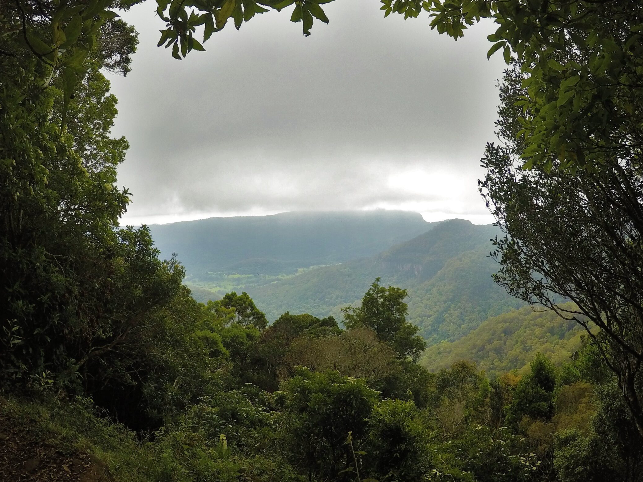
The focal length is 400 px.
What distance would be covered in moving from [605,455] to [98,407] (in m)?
8.08

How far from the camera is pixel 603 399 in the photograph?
21.3ft

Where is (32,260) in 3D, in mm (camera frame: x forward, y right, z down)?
(5726, -3961, 271)

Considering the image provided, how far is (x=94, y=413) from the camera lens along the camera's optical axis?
256 inches

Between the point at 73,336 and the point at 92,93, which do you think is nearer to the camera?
the point at 73,336

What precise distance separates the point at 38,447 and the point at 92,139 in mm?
7592

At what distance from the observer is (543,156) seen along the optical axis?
6.30 feet

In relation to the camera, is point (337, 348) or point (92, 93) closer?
point (92, 93)

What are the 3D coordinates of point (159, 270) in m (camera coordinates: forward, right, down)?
(10.01, -3.93, 0.73)

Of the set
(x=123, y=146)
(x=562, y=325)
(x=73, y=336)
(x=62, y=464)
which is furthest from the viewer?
(x=562, y=325)

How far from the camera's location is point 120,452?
486 cm

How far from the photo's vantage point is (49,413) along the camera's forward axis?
484cm

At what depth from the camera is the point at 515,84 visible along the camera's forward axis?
593cm

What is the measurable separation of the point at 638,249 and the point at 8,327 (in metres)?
7.92

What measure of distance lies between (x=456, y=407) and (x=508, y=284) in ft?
57.3

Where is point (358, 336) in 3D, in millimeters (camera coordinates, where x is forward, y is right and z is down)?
(21470, 2046, 5197)

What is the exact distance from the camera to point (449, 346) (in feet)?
255

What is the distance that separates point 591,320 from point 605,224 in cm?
135

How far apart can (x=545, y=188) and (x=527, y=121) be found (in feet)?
11.5

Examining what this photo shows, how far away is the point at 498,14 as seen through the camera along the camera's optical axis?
1.67 meters

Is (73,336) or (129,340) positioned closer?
(73,336)

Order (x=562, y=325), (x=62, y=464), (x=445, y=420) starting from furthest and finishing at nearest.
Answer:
(x=562, y=325), (x=445, y=420), (x=62, y=464)

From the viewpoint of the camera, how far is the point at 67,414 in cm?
512
